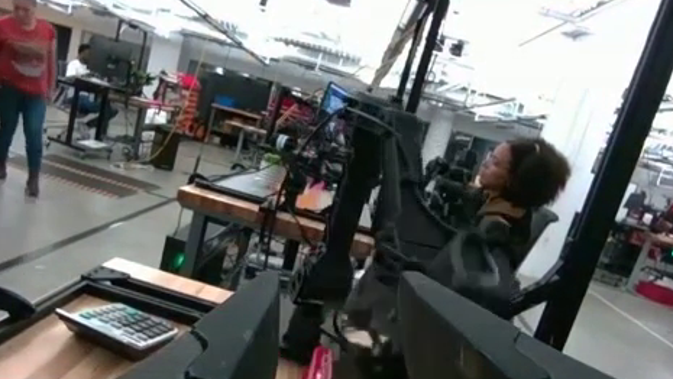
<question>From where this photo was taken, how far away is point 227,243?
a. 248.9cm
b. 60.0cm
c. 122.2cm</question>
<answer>a. 248.9cm</answer>
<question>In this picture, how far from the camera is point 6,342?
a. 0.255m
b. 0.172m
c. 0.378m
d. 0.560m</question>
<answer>d. 0.560m</answer>
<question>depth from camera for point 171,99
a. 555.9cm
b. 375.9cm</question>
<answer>a. 555.9cm</answer>
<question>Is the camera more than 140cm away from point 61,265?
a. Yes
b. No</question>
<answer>a. Yes</answer>
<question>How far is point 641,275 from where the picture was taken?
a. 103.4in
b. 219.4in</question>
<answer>b. 219.4in</answer>
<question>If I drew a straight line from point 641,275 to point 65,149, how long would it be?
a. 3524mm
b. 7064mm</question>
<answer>b. 7064mm</answer>
